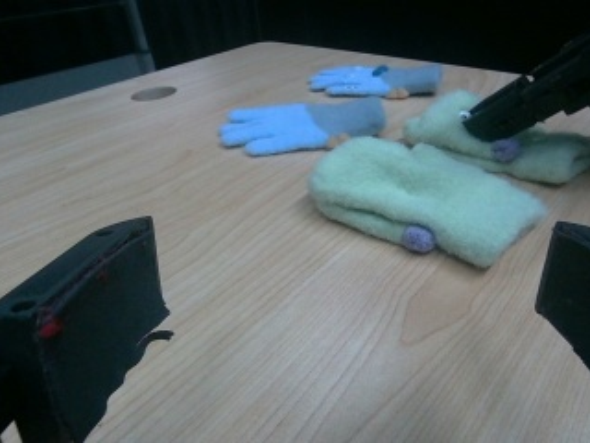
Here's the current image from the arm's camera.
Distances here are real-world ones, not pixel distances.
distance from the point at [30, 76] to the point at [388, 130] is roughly 170.5 cm
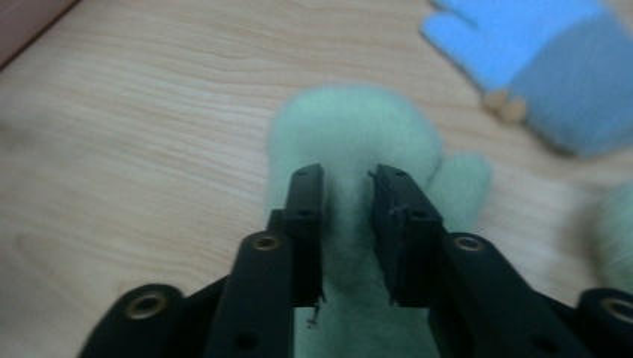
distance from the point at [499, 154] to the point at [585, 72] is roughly 4.8 cm
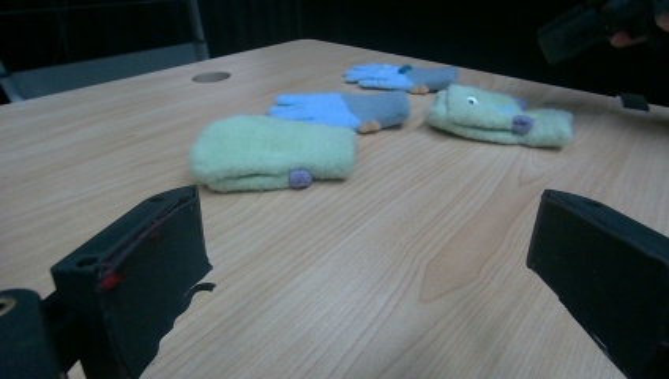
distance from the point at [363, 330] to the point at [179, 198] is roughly 9.8 cm
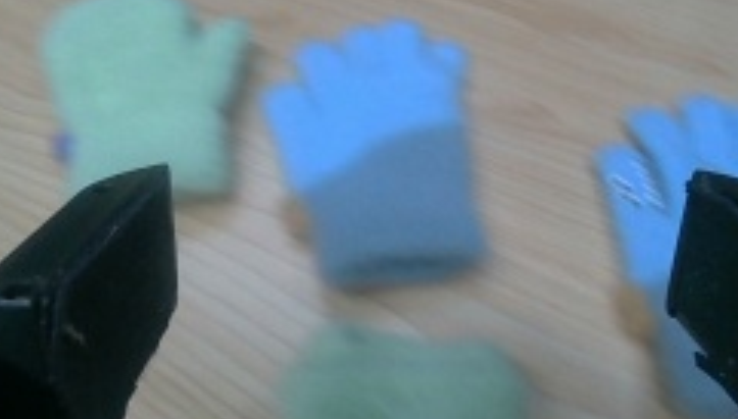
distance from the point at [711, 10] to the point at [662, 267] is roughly 15.8 cm
